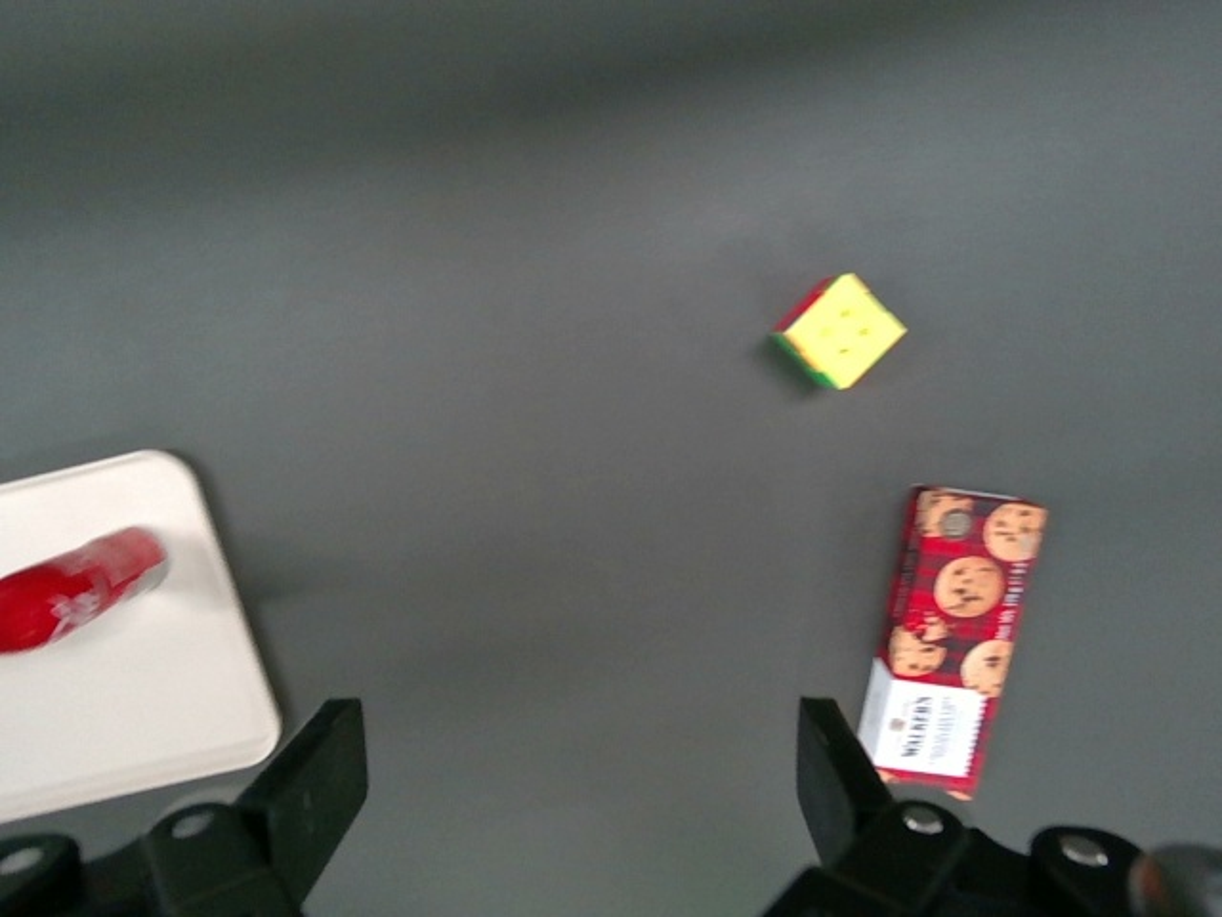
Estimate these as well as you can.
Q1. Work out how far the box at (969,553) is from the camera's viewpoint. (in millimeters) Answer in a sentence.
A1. The z-distance from the camera to the box at (969,553) is 538 millimeters.

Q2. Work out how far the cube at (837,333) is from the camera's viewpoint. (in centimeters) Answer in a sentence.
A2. Measured from the camera, the cube at (837,333) is 49.2 centimeters away.

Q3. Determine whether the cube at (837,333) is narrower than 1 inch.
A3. no

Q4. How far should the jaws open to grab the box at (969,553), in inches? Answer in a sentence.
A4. Measured across, the box at (969,553) comes to 3.7 inches.

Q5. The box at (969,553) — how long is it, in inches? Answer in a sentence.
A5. The longest measurement of the box at (969,553) is around 9.1 inches.

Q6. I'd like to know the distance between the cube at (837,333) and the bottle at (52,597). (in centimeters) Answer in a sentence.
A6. The Euclidean distance from the cube at (837,333) to the bottle at (52,597) measures 53.4 centimeters.

